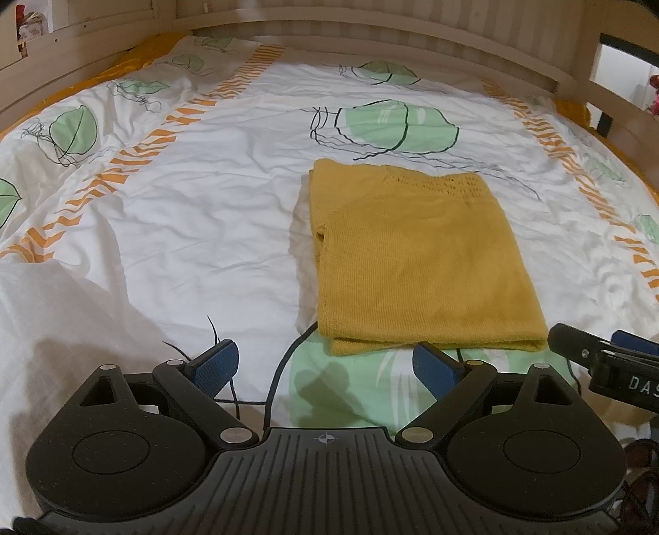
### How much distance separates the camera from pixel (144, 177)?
0.340 meters

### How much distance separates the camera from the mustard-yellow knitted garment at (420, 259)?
0.230 meters

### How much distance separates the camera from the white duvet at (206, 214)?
0.291 meters

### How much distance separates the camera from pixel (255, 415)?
0.168 meters

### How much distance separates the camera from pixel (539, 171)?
0.444 meters

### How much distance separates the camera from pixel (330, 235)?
0.231 meters

